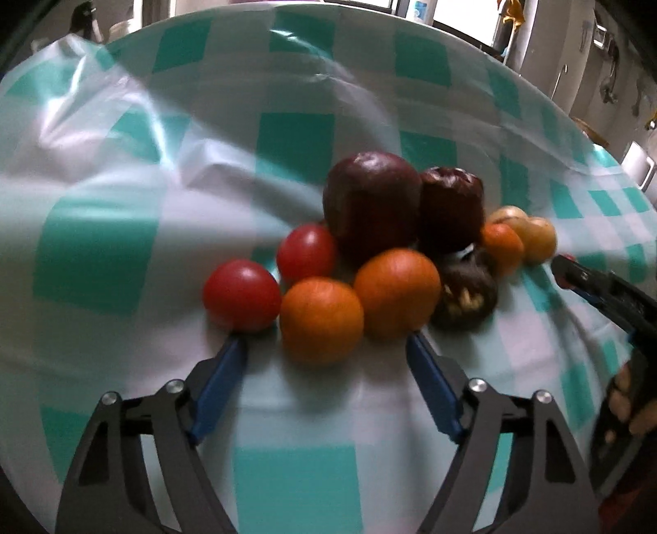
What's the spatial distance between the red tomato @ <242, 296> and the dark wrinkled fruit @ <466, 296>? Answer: 0.111 meters
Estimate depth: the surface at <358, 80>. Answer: 0.161 meters
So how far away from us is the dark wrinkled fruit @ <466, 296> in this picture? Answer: 0.118 meters
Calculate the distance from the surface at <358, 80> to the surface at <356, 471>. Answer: 0.256 meters
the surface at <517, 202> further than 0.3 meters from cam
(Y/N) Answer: N
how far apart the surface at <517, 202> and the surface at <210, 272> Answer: 0.283 meters
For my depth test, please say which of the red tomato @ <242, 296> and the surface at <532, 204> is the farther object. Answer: the surface at <532, 204>
